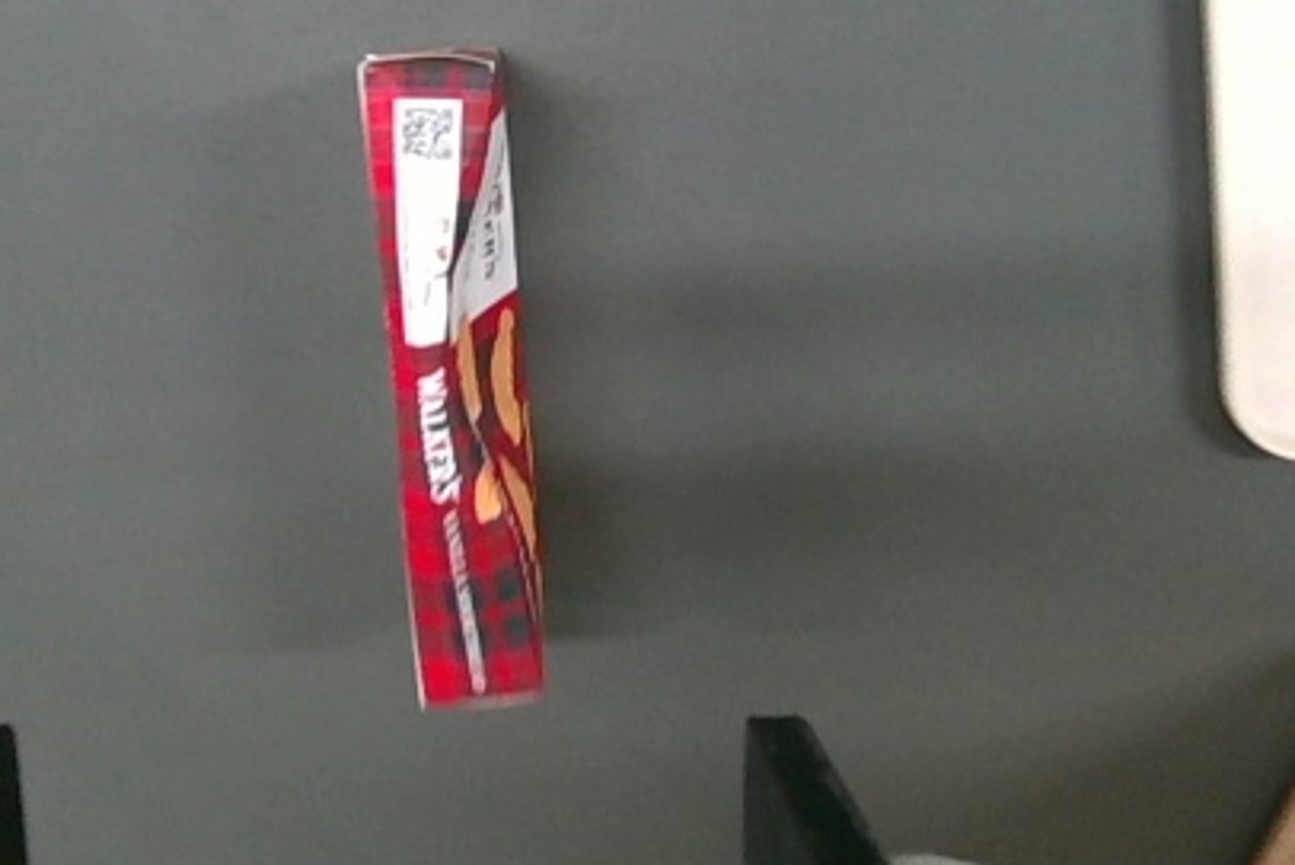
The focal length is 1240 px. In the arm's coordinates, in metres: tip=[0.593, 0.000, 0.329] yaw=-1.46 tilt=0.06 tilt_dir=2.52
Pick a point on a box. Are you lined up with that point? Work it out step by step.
Box: at (460, 375)
Where the gripper would land: (451, 351)
Offset right in the image ≈ 0.002 m
Offset up in the image ≈ -0.009 m
Image right, in the arm's axes = (cos(yaw), sin(yaw)) = (cos(-1.46), sin(-1.46)) = (0.111, -0.994)
Image up, in the arm's axes = (-sin(yaw), cos(yaw)) = (0.994, 0.111)
Move = offset right * image right + offset up * image up = 0.002 * (0.111, -0.994) + (-0.009) * (0.994, 0.111) = (-0.009, -0.003) m
Goal = tip + move = (0.593, 0.000) + (-0.009, -0.003) = (0.584, -0.003) m
Length of the move = sqrt((-0.009)^2 + (-0.003)^2) = 0.009 m
Lined up (within 0.02 m)? 0.009 < 0.02, so yes
